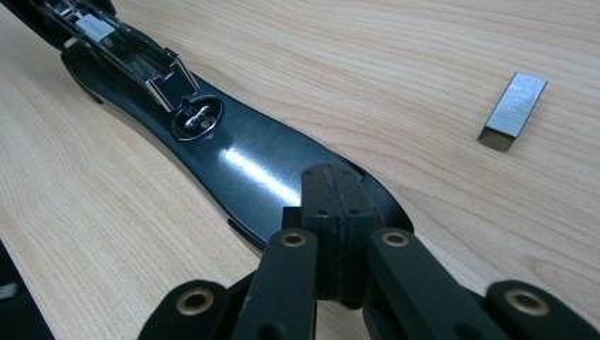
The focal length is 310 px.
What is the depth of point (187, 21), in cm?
22.4
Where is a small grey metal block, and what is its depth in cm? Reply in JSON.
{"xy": [508, 116], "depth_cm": 12.5}
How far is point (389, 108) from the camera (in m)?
0.150
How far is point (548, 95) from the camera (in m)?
0.138
